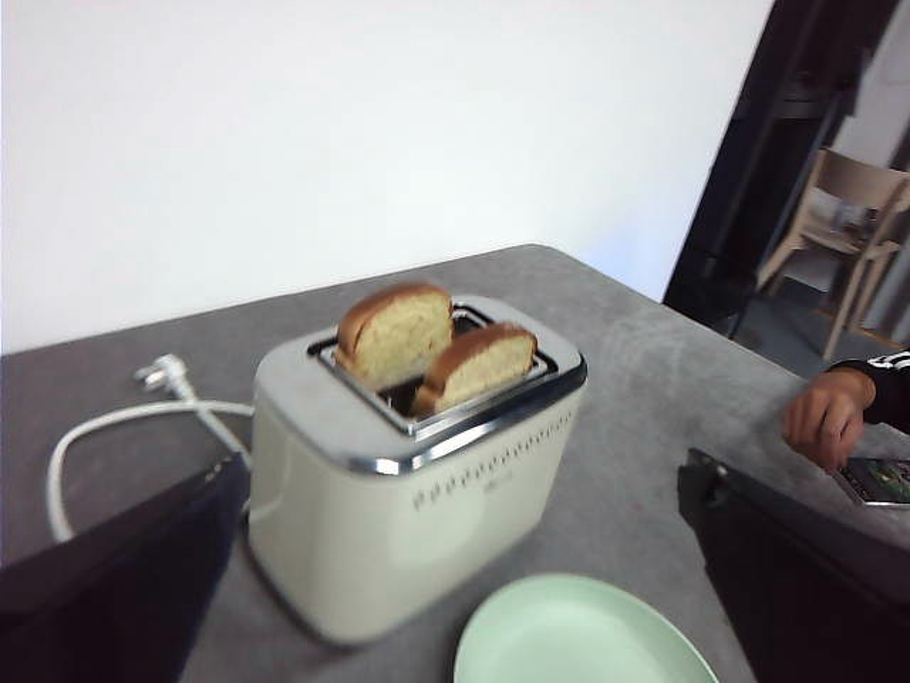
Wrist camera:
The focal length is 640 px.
Report the 3D vector pointing from the gripper's fingertips to the toaster. Axes: x right, y down, z forward. Units: cm. -> (-5.2, 7.3, 26.1)
Position of the bread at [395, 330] w.r.t. the fingertips, camera axes x right, y down, z forward, in cm. -> (-5.1, -3.6, 34.3)
